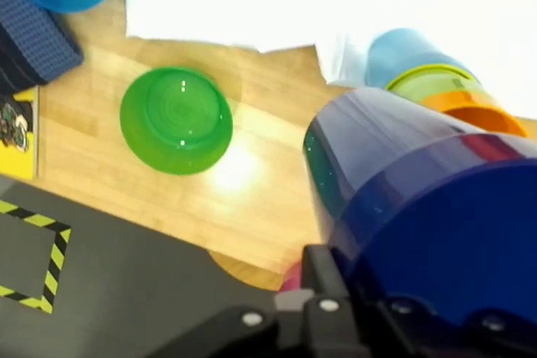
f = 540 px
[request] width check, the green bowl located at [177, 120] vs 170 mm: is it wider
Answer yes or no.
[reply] no
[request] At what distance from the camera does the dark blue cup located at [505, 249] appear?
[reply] 19.5 cm or so.
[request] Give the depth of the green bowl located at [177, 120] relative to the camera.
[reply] 60.4 cm, roughly.
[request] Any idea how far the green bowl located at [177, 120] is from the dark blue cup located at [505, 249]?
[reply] Just about 46.0 cm.
